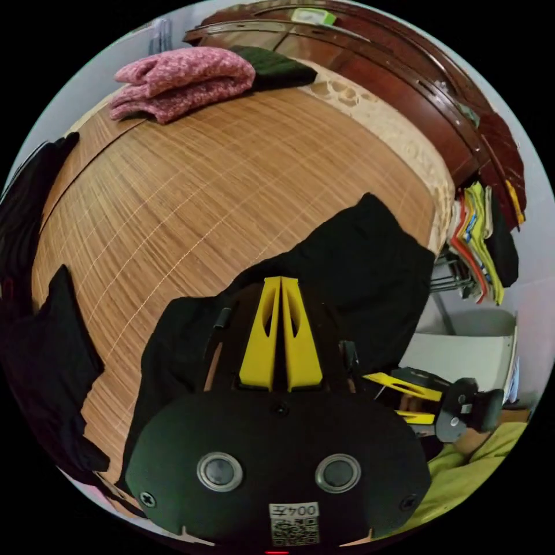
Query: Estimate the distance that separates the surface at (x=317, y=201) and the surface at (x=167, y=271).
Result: 0.235 m.
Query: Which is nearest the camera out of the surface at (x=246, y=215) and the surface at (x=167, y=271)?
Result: The surface at (x=167, y=271).
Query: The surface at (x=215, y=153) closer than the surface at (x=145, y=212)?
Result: No.
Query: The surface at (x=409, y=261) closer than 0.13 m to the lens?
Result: No.
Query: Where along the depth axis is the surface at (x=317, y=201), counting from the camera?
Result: 0.233 m.
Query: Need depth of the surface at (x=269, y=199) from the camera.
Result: 0.217 m.
